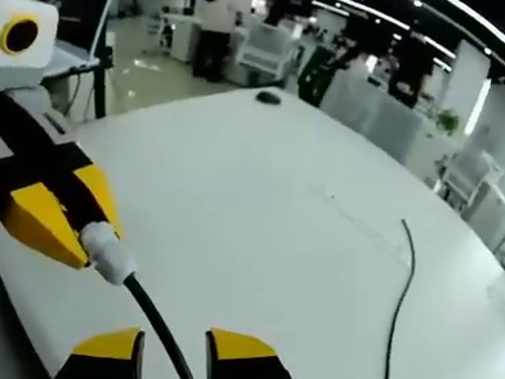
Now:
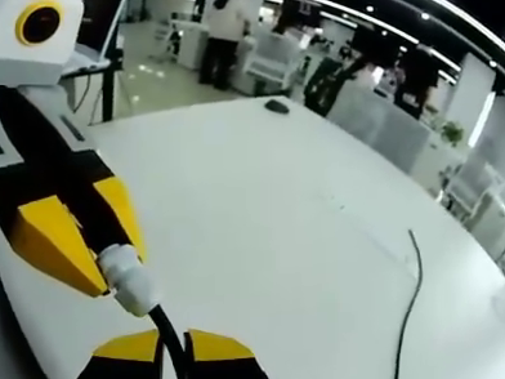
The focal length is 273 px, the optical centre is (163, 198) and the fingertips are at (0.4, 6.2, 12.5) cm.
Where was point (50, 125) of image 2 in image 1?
[35, 122]
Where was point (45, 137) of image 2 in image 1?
[31, 132]
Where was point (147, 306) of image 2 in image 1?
[123, 274]
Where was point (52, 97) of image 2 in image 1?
[35, 97]
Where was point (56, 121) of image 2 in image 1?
[40, 119]
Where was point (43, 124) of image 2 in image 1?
[28, 121]
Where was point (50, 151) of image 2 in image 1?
[36, 144]
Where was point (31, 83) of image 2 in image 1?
[16, 86]
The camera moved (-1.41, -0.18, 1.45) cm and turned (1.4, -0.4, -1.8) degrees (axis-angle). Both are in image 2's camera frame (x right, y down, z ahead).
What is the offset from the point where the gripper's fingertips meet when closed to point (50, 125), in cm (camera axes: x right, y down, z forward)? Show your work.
Match in image 1: (35, 122)
Lens distortion: too large to triangulate
Estimated depth: about 13.6 cm
Right of the camera: about -6.2 cm
Down from the camera: about -4.0 cm
From the fingertips = (right, down, depth) - fingertips = (-6.2, -4.0, 13.6) - (0.4, 6.2, 12.5) = (-6.6, -10.2, 1.1) cm
Between the fingers? no
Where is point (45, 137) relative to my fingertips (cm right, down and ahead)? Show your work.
Match in image 1: (31, 132)
Lens distortion: too large to triangulate
Estimated depth: about 13.6 cm
Right of the camera: about -6.4 cm
Down from the camera: about -3.3 cm
From the fingertips = (right, down, depth) - fingertips = (-6.4, -3.3, 13.6) - (0.4, 6.2, 12.5) = (-6.8, -9.5, 1.1) cm
Between the fingers? no
